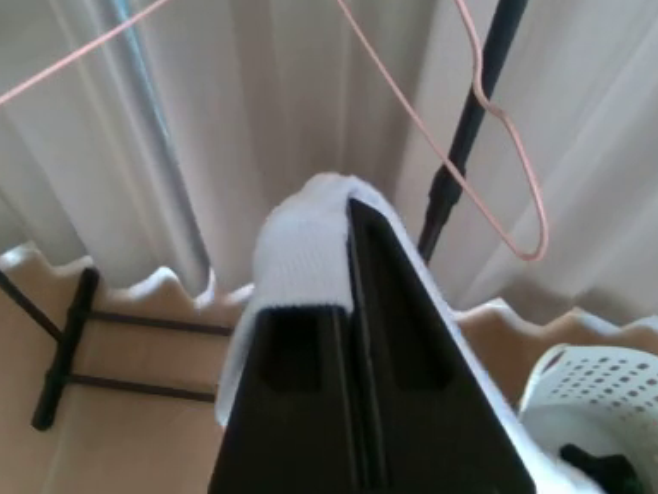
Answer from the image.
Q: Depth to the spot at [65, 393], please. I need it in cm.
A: The depth is 127.4 cm.
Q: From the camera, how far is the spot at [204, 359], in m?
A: Roughly 1.328 m from the viewpoint.
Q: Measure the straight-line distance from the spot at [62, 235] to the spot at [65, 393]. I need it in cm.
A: Best guess: 36.9 cm.
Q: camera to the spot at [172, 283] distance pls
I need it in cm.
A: Its depth is about 142.0 cm.
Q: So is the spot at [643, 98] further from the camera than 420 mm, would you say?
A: Yes
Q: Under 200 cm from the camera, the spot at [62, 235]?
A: Yes
